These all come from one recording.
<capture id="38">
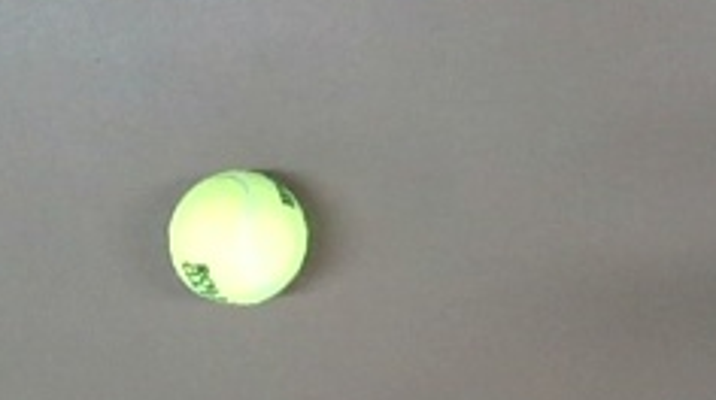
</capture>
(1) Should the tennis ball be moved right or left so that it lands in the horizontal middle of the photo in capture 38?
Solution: Right.
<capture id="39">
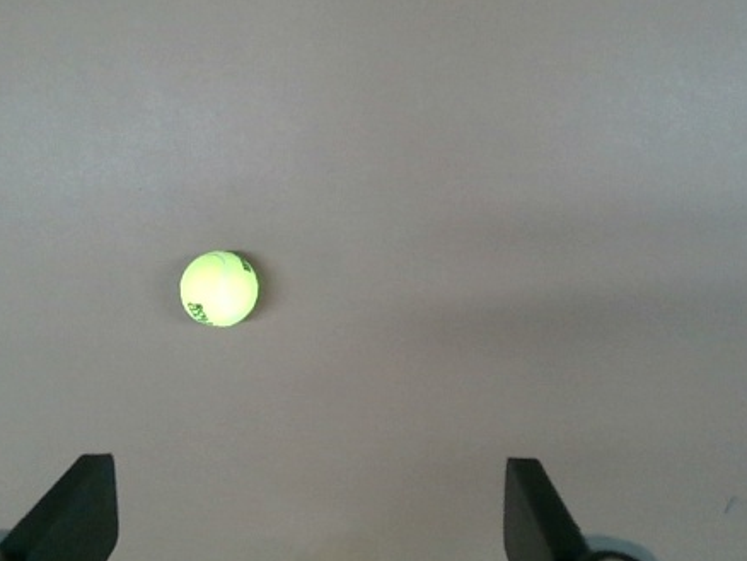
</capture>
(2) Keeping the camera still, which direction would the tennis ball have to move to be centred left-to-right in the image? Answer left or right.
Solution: Right.
